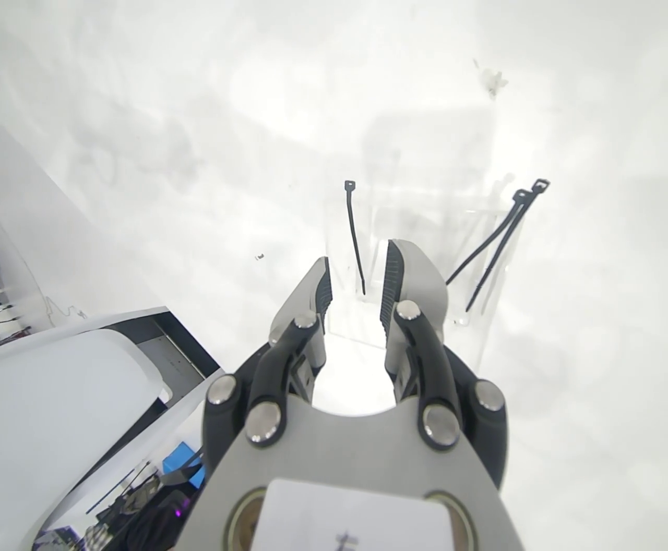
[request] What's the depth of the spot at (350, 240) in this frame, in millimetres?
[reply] Close to 176 millimetres.
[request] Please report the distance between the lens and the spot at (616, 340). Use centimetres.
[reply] Roughly 13.3 centimetres.
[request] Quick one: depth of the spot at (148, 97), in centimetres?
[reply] It's 20.1 centimetres away.
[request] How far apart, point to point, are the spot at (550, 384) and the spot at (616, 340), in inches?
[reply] Around 1.9 inches.
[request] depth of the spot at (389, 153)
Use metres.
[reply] Its depth is about 0.144 metres.
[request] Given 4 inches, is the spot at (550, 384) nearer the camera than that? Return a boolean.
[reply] False
